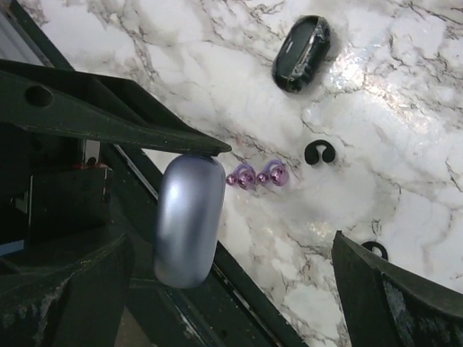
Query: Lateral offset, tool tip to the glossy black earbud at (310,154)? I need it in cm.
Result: Approximately 6.4 cm to the right.
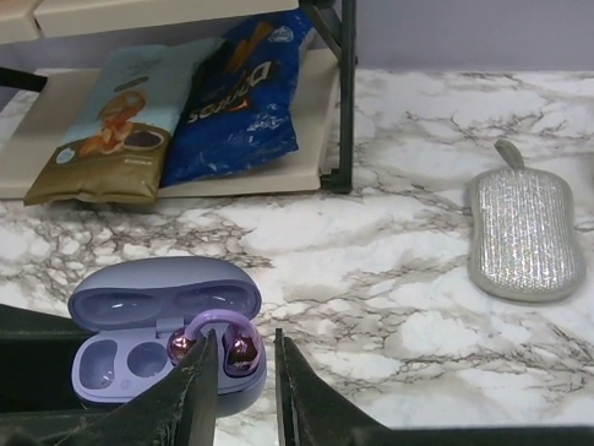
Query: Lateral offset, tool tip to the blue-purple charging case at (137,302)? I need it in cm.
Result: Approximately 3.6 cm to the left.
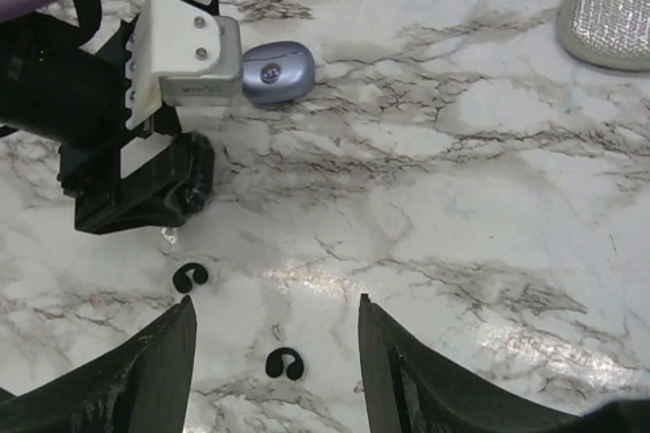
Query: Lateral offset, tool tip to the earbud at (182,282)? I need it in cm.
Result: Approximately 7.8 cm to the left.
